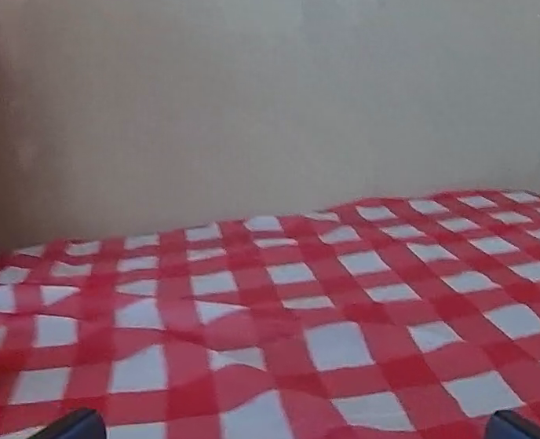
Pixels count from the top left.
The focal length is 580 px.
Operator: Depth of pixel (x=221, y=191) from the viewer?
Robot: Roughly 0.571 metres.
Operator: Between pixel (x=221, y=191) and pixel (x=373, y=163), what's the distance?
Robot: Roughly 0.156 metres.
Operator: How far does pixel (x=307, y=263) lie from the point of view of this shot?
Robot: Roughly 0.432 metres.
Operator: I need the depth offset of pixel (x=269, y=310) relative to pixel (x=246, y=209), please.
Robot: Roughly -0.235 metres.
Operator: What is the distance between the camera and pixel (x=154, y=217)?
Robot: Roughly 0.566 metres.
